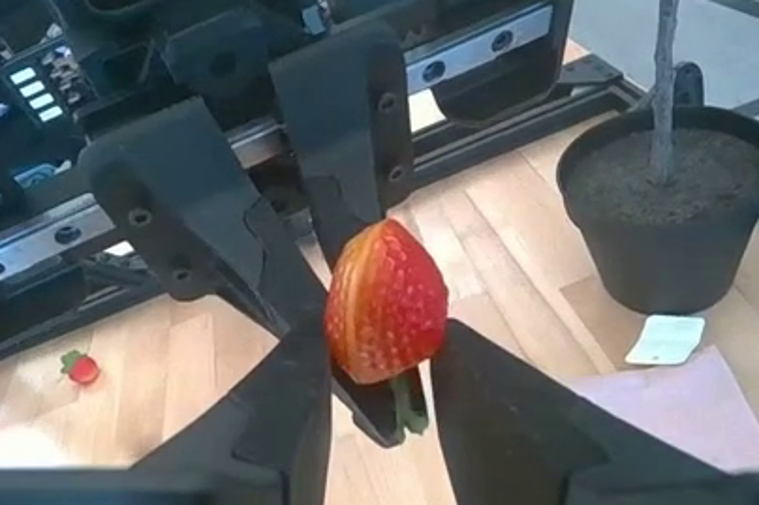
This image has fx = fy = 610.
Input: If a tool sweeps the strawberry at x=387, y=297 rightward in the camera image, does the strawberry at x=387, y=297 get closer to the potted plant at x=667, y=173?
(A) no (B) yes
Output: B
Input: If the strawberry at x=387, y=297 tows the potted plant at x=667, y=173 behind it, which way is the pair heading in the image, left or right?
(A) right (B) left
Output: B
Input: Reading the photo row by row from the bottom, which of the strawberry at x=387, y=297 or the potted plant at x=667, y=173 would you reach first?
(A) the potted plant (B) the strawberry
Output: B
